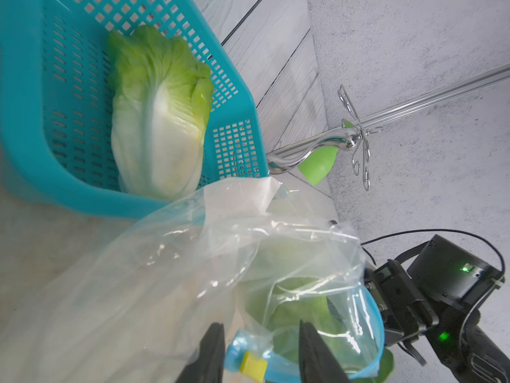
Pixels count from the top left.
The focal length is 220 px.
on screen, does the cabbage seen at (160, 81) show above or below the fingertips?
Above
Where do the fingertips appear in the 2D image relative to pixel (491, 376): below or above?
Above
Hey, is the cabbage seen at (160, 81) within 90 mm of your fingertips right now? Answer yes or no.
No
